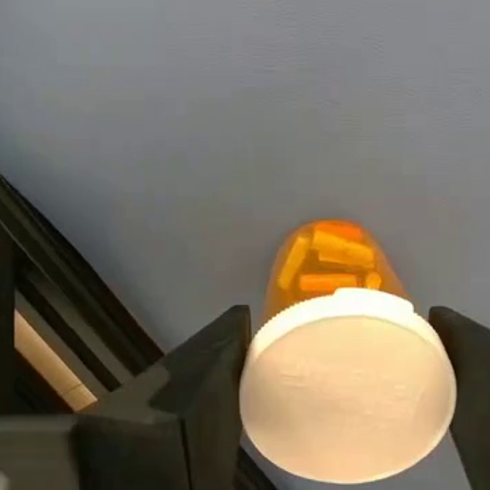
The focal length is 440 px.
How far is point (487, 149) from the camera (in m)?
0.14
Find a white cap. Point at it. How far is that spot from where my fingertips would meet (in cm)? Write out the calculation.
Where the fingertips would meet: at (341, 326), depth ≈ 11.0 cm
White cap: at (349, 389), depth ≈ 8.5 cm
Ahead = object depth − fingertip depth = 8.5 − 11.0 = -2.5 cm
Right of the fingertips ≈ -0.1 cm
Down from the fingertips ≈ 0.8 cm
Total distance = √(ahead² + right² + down²) = √((-2.5)² + (-0.1)² + 0.8²) = 2.6 cm
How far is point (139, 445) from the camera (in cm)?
4.7
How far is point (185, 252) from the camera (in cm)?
16.6
